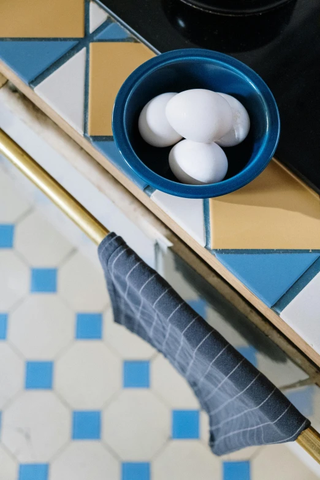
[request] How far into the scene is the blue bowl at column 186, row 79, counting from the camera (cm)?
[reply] About 59.3 cm.
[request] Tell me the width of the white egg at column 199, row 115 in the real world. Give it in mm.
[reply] That'd be about 45 mm.
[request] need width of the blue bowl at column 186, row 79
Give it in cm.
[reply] roughly 15.0 cm
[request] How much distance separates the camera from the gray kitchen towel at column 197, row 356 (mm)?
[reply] Depth: 612 mm.
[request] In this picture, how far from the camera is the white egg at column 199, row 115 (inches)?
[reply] About 21.2 in.
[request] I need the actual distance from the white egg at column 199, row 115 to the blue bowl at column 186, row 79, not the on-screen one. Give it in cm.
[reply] Somewhere around 7.0 cm.
